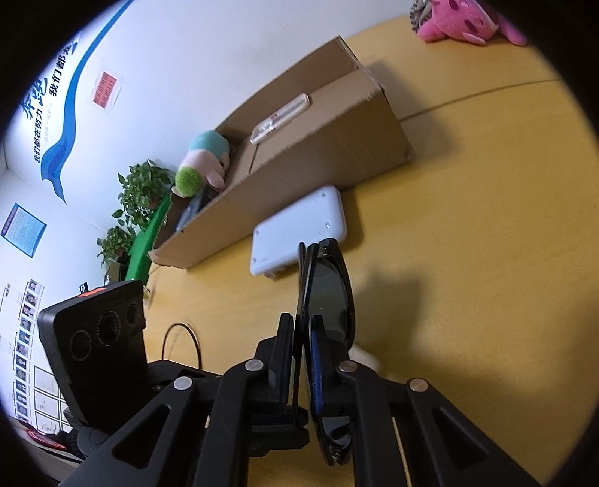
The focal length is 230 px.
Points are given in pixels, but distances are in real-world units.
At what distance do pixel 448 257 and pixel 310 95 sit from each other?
44.4 centimetres

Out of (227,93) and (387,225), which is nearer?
(387,225)

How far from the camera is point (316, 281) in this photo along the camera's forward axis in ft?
0.373

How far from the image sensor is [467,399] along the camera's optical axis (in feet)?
0.287

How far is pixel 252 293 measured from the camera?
249 millimetres

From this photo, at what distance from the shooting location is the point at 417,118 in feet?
0.649

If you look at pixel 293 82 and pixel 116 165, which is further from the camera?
pixel 116 165

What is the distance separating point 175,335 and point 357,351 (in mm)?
333

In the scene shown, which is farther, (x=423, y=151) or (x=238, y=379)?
(x=423, y=151)

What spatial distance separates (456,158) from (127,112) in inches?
56.88

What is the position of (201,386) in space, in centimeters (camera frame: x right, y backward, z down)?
(-3.5, -6.7, 4.5)

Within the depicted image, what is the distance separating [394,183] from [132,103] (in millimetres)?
1350

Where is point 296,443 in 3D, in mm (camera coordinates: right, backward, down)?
(-2, -94, 97)

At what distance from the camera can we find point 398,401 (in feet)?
0.200

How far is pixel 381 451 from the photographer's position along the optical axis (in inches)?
1.53

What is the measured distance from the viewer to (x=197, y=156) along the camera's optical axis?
40.8cm

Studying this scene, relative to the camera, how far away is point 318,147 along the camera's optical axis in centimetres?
17.0

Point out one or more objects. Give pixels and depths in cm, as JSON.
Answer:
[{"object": "white remote", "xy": [281, 118], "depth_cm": 42.9}, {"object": "teal-pink plush", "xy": [204, 161], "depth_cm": 41.1}]
